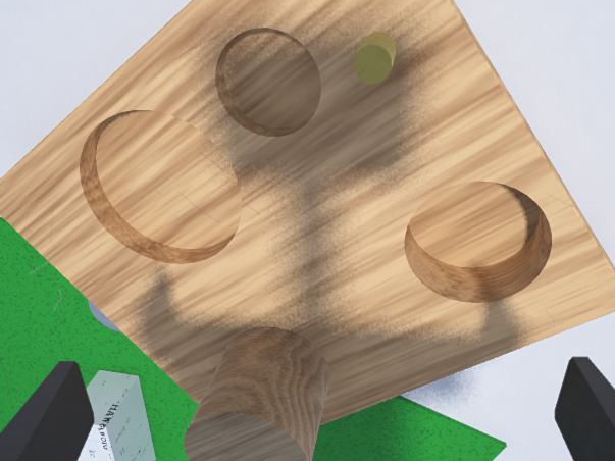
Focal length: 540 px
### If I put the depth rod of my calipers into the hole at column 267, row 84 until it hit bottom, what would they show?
0.7 centimetres

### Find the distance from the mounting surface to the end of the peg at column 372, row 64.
1.6 centimetres

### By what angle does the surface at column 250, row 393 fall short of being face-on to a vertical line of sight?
90°

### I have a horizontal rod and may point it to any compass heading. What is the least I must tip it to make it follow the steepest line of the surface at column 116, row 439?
90°

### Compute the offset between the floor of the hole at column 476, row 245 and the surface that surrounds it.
2.0 centimetres

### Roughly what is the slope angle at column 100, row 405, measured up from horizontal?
90°

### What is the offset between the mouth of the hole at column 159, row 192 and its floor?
1.0 centimetres

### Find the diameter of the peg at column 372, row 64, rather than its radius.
0.9 centimetres

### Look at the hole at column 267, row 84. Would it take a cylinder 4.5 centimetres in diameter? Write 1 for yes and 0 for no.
0

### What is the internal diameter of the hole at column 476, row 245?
4.2 centimetres

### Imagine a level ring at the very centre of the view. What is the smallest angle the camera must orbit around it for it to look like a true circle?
33°

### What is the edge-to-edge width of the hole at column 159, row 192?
5.3 centimetres

